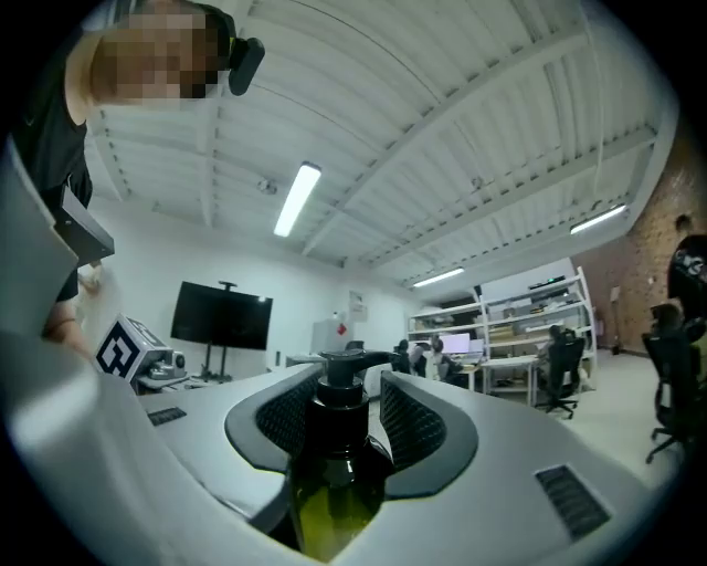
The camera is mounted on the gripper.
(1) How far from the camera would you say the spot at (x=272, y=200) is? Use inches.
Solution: 114.4 in
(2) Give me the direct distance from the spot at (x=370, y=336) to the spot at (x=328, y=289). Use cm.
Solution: 186.4 cm
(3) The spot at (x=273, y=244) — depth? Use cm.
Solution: 401.1 cm
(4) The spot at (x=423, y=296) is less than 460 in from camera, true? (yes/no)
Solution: yes
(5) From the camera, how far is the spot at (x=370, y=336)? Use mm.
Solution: 4731 mm
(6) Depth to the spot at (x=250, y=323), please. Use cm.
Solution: 260.3 cm
